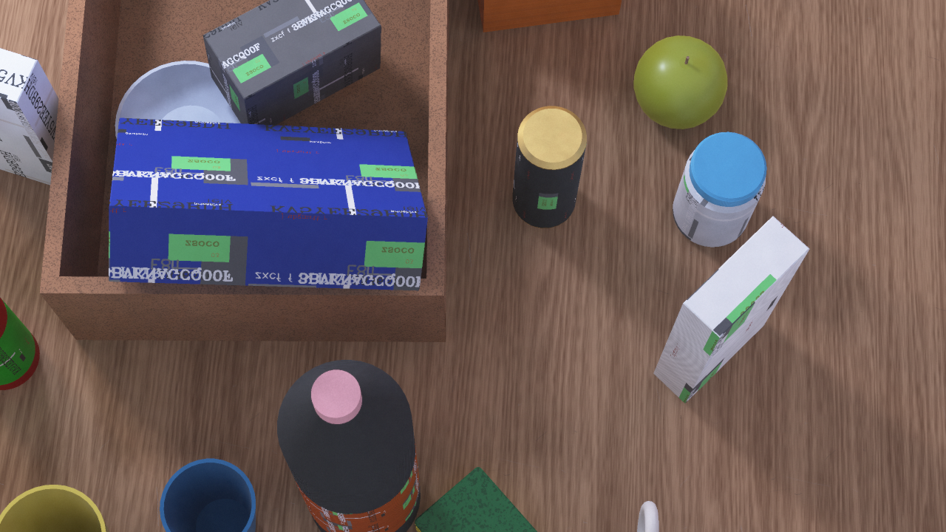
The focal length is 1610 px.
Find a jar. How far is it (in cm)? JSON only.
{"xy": [719, 189], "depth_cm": 124.1}
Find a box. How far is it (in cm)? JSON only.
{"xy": [729, 309], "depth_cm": 112.4}
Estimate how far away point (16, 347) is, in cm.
123.9
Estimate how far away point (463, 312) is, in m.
1.315
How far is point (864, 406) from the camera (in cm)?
129.1
